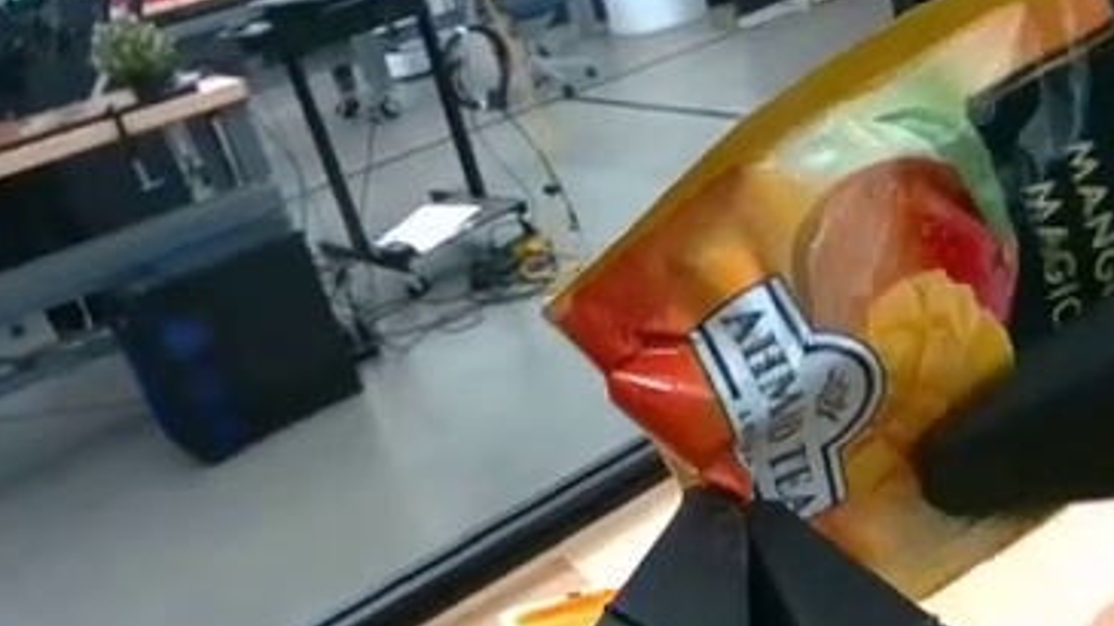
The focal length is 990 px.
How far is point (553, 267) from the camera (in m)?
3.330
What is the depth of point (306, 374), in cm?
281.1
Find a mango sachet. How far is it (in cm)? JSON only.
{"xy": [907, 218], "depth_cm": 11.9}
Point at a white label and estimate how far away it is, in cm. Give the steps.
Position in the image: (798, 377)
Opposite edges: (756, 288), (844, 493)
Apparent size = sqrt((844 - 756)**2 + (493 - 288)**2) = 223 px
Actual size ~ 2.8 cm
Depth = focal length * actual size / apparent size = 990 * 2.8 / 223 = 12.4 cm
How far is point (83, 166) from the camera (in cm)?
278.1
